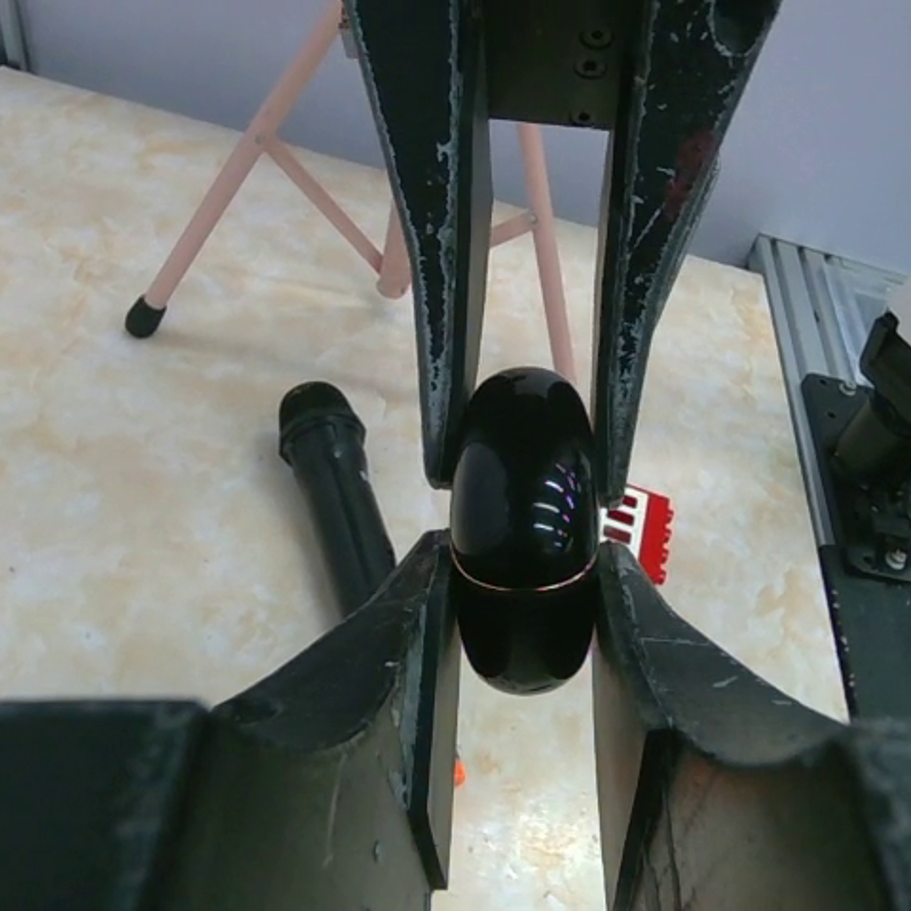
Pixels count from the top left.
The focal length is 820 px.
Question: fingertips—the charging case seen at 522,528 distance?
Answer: 34 millimetres.

